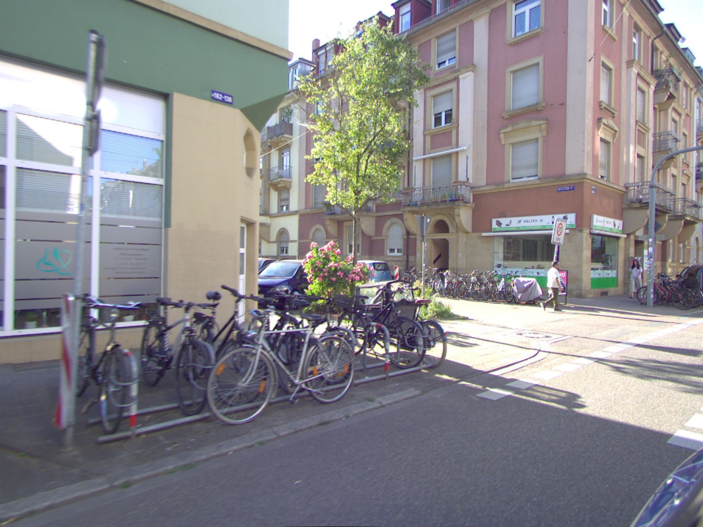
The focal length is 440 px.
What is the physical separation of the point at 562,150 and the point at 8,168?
64.4ft

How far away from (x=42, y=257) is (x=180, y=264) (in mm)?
1871

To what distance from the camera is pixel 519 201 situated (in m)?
21.5

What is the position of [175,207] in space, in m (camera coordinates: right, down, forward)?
(-2.85, -0.88, 6.92)

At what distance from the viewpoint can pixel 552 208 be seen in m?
19.5

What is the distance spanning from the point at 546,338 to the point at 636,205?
1663 centimetres

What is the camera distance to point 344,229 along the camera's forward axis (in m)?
29.3

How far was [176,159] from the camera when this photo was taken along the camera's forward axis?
690cm

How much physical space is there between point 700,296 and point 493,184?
9.13 m

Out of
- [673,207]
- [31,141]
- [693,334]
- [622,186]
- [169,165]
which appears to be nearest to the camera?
[31,141]

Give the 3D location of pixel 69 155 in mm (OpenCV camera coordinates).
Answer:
(-4079, -1507, 6113)

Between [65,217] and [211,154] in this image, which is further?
[211,154]

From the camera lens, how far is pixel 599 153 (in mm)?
19412

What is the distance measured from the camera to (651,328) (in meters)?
10.3

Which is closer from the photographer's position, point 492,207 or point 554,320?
point 554,320

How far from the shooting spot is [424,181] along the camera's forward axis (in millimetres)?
24419

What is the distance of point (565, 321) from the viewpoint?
11249mm

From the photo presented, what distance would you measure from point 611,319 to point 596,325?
4.67 ft

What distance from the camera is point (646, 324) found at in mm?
11000

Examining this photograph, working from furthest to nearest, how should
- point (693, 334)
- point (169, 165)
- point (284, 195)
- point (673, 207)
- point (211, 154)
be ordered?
point (284, 195), point (673, 207), point (693, 334), point (211, 154), point (169, 165)

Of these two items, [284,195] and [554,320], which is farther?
[284,195]

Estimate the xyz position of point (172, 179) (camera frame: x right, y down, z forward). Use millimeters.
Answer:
(-2874, -1304, 6877)

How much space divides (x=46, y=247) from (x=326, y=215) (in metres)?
23.7
